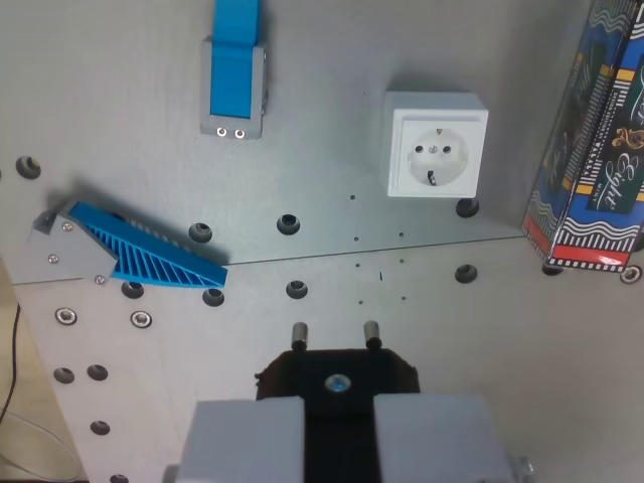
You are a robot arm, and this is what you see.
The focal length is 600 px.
Input: Before I do anything, I need to know how wide the white socket is.
[A] 2.5 in
[B] 7.0 in
[C] 4.2 in
Output: A
Input: How far into the scene is the grey bracket at column 222, row 126, counting from the camera?
[A] 29.3 in
[B] 15.9 in
[C] 53.9 in
[D] 99.4 in
Output: B
